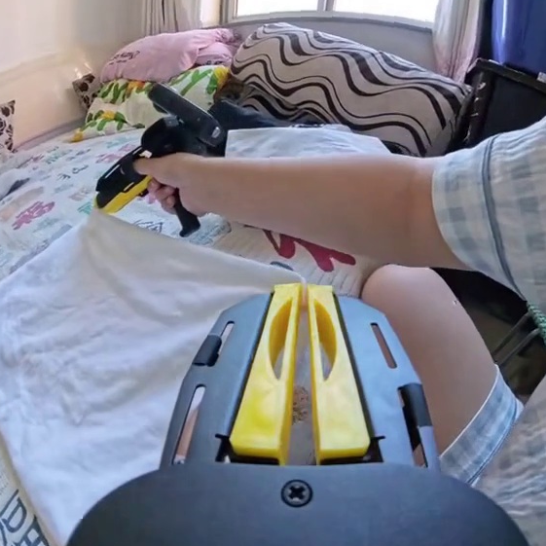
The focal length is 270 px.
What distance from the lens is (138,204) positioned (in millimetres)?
531

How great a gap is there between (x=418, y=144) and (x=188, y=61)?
130.0 centimetres

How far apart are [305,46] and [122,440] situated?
1.30 meters

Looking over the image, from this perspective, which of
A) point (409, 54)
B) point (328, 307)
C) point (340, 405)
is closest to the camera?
point (340, 405)

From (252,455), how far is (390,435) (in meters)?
0.04

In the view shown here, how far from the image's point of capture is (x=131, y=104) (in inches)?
49.30

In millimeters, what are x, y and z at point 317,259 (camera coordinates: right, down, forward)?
(64, -20, 386)

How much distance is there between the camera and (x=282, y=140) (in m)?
0.45

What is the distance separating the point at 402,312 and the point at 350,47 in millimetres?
1078

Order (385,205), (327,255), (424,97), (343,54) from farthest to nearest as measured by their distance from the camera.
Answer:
1. (343,54)
2. (424,97)
3. (327,255)
4. (385,205)

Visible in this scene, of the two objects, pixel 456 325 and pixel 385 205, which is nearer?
pixel 385 205

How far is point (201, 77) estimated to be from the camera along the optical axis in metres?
1.15

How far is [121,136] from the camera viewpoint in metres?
1.13

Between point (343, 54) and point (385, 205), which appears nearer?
point (385, 205)

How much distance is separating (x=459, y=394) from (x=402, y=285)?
0.15 metres

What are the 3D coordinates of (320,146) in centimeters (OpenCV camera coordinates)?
(7.8, -21.7, 43.6)

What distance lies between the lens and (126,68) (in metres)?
1.28

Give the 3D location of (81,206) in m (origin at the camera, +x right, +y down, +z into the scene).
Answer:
(-0.457, -0.156, 0.556)

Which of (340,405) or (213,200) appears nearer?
(340,405)

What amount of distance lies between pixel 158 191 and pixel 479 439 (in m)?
0.49

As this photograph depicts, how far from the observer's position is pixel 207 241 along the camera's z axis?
0.43 metres

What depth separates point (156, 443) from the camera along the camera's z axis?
0.644ft

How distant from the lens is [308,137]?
1.470 ft
